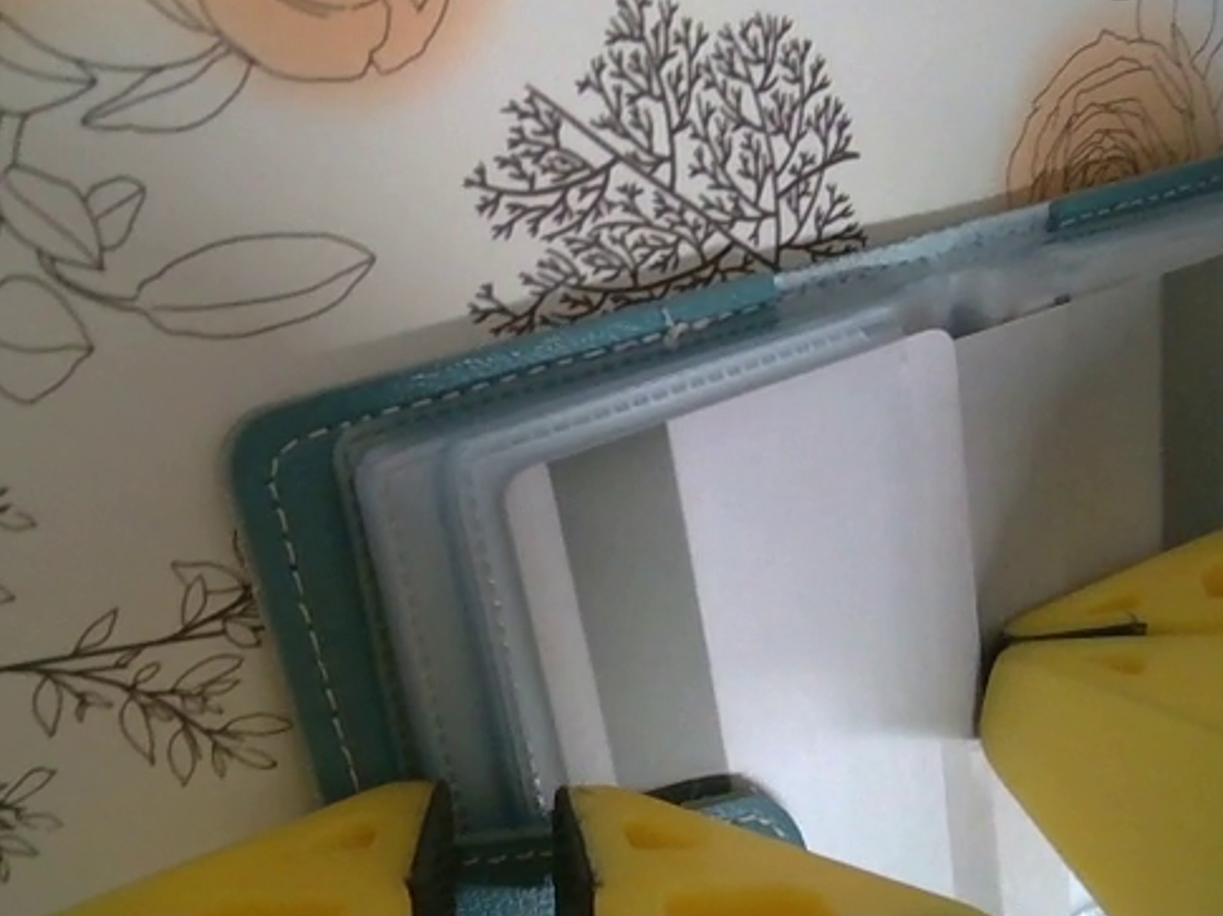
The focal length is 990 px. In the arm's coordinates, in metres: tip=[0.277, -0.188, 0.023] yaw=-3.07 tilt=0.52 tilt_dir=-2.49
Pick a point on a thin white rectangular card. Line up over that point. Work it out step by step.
Thin white rectangular card: pixel (823, 546)
Going straight down, the gripper lands at: (505, 826)
Gap right in the picture ≈ 0.037 m
Gap up in the picture ≈ 0.023 m
Picture right, in the arm's axes = (cos(yaw), sin(yaw)) = (cos(-3.07), sin(-3.07)) = (-0.997, -0.072)
Picture up, in the arm's axes = (-sin(yaw), cos(yaw)) = (0.072, -0.997)
Move = gap right × picture right + gap up × picture up = 0.037 × (-0.997, -0.072) + 0.023 × (0.072, -0.997) = (-0.035, -0.026) m
New position = tip + move = (0.277, -0.188) + (-0.035, -0.026) = (0.242, -0.214) m
Distance to move = √((-0.035)² + (-0.026)²) = 0.044 m
Lined up already (within 0.02 m)? 0.044 ≥ 0.02, so no
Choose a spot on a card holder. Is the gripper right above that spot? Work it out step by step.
Card holder: pixel (288, 594)
Going straight down, the gripper lands at: (505, 826)
Gap right in the picture ≈ -0.018 m
Gap up in the picture ≈ 0.023 m
Picture right, in the arm's axes = (cos(yaw), sin(yaw)) = (cos(-3.07), sin(-3.07)) = (-0.997, -0.072)
Picture up, in the arm's axes = (-sin(yaw), cos(yaw)) = (0.072, -0.997)
Move = gap right × picture right + gap up × picture up = -0.018 × (-0.997, -0.072) + 0.023 × (0.072, -0.997) = (0.020, -0.022) m
New position = tip + move = (0.277, -0.188) + (0.020, -0.022) = (0.297, -0.210) m
Distance to move = √(0.020² + (-0.022)²) = 0.030 m
Lined up (within 0.02 m)? 0.030 ≥ 0.02, so no
